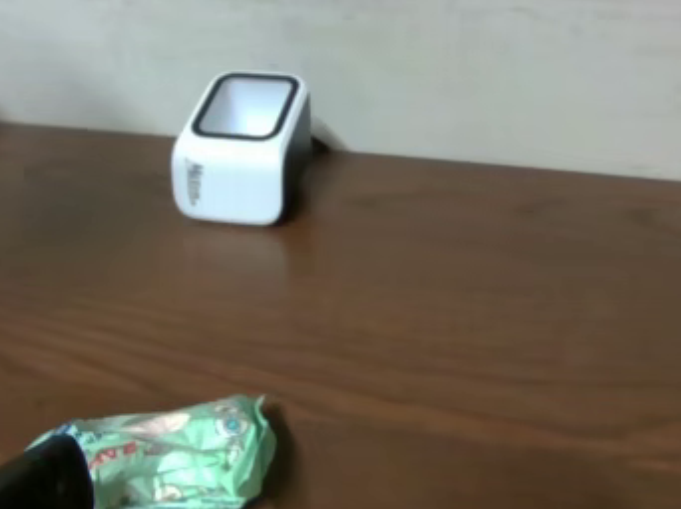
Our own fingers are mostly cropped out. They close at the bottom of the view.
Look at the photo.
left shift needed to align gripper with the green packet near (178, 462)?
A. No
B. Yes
B
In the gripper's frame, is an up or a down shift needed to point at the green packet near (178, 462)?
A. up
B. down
B
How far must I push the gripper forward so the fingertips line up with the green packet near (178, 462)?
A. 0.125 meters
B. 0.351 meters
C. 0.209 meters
A
